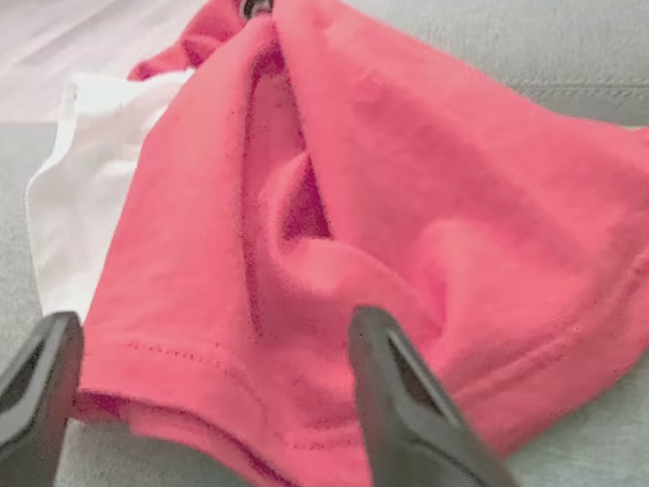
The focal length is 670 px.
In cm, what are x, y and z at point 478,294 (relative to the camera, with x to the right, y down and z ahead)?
(4.0, 1.4, 18.6)

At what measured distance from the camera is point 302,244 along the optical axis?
0.192 metres

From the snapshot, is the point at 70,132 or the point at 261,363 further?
the point at 70,132

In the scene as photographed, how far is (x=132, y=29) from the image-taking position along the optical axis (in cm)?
185.1

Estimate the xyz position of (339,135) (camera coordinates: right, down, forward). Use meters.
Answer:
(0.004, -0.033, 0.212)

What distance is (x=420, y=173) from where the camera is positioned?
8.44 inches

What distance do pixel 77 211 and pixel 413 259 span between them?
10.6 cm

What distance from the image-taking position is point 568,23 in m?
0.520

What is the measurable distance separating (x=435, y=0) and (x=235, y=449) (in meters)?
0.499

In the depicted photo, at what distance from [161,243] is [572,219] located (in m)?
0.119

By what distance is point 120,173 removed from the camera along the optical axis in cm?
21.1

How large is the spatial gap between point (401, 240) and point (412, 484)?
0.129m

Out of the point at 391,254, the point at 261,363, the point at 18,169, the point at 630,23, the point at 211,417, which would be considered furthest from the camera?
the point at 630,23

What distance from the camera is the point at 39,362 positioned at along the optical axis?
0.090 meters

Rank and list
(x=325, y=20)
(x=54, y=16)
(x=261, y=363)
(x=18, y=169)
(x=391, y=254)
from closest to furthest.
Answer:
(x=261, y=363) < (x=391, y=254) < (x=325, y=20) < (x=18, y=169) < (x=54, y=16)

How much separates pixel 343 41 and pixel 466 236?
81 millimetres

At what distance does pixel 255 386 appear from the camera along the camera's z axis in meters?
0.161

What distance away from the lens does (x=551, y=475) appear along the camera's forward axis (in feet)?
0.542

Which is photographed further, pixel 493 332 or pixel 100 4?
pixel 100 4

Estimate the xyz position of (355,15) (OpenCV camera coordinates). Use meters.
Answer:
(0.010, -0.082, 0.250)

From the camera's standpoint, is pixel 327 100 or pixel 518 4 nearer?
pixel 327 100

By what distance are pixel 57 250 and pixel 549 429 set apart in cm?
15.0

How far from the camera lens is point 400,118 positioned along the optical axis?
0.218 meters
